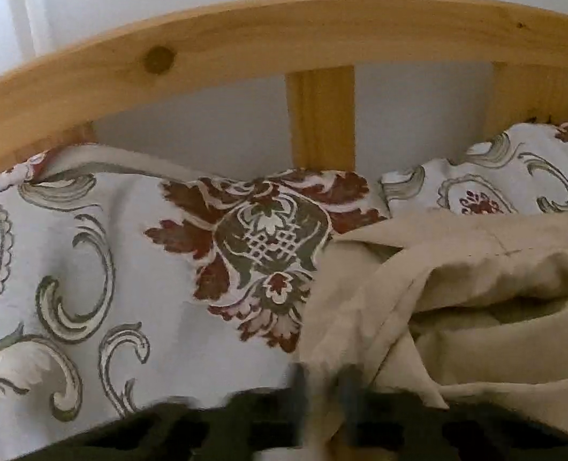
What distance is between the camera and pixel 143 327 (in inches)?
8.57

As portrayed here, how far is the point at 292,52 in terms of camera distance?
0.258 m

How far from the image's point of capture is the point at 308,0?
24.2 centimetres

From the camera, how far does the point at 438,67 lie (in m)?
0.298

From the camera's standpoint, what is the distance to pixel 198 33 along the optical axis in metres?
0.238

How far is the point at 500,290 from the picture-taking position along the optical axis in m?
0.155

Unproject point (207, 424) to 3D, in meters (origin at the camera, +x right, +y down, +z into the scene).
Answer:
(-0.019, 0.044, 0.083)

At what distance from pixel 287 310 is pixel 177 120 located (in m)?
0.156

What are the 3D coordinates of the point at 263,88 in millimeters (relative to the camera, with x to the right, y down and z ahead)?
(-17, -104, 277)

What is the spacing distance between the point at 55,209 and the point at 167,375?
0.122m

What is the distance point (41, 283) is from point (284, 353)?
0.146 metres

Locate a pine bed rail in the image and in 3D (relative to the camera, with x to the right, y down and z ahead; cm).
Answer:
(321,30), at (2.3, -14.2, 25.4)

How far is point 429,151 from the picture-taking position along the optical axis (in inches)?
13.16

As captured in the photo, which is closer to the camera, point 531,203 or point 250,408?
point 250,408

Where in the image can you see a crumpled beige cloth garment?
(535, 302)

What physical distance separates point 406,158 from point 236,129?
149 millimetres

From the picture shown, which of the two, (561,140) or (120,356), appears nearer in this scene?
(120,356)

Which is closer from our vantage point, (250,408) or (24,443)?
(250,408)

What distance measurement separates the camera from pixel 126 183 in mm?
255
